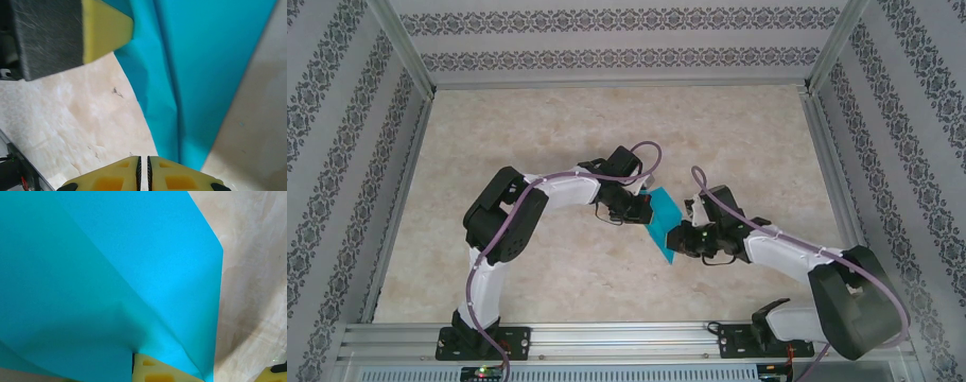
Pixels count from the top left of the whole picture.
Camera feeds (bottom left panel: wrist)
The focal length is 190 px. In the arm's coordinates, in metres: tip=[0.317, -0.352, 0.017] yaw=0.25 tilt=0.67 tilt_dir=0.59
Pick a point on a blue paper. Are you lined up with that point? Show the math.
Blue paper: pixel (124, 269)
Spot straight below the gripper: (130, 362)
Gap right in the picture ≈ -0.004 m
Gap up in the picture ≈ 0.046 m
Picture right, in the arm's axes = (cos(yaw), sin(yaw)) = (cos(0.25), sin(0.25)) = (0.969, 0.247)
Picture up, in the arm's axes = (-sin(yaw), cos(yaw)) = (-0.247, 0.969)
Move = gap right × picture right + gap up × picture up = -0.004 × (0.969, 0.247) + 0.046 × (-0.247, 0.969) = (-0.015, 0.044) m
Target = tip + move = (0.317, -0.352) + (-0.015, 0.044) = (0.302, -0.308) m
Distance to move = √((-0.015)² + 0.044²) = 0.046 m
Lined up (within 0.02 m)? 0.046 ≥ 0.02, so no
